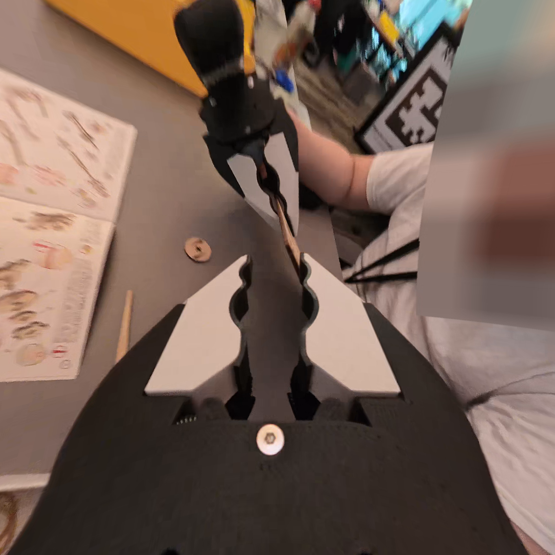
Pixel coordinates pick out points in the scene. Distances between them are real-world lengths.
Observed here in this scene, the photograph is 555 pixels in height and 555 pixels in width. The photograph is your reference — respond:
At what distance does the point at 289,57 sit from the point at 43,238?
85.9 cm

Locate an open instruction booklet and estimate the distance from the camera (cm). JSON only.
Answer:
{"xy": [45, 225], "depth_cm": 19.5}

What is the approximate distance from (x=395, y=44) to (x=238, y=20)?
4.692m

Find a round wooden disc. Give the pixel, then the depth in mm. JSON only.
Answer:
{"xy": [197, 249], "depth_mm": 283}

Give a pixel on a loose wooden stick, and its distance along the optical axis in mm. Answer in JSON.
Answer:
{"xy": [126, 324], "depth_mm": 209}

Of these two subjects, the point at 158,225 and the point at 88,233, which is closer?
the point at 88,233

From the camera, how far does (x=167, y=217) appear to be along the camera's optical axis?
0.281 meters

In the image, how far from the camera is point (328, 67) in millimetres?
3630

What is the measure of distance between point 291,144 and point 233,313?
0.211m

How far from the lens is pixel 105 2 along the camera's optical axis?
0.308m

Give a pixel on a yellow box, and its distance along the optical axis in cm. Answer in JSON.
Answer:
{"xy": [135, 30], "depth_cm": 33.2}

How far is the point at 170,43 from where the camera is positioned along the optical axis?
345 millimetres

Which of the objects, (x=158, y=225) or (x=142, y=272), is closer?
(x=142, y=272)

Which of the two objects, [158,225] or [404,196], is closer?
[158,225]

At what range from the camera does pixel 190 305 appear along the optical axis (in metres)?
0.094

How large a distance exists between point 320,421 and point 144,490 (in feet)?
0.124

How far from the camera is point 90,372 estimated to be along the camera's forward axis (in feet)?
0.607

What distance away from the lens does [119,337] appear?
0.673 feet

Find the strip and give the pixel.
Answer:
(290, 237)

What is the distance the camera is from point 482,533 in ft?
0.134

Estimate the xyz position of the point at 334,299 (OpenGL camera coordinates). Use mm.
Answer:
(23, -9, -96)

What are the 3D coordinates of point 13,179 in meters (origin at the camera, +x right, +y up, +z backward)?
(-0.234, 0.087, -0.207)
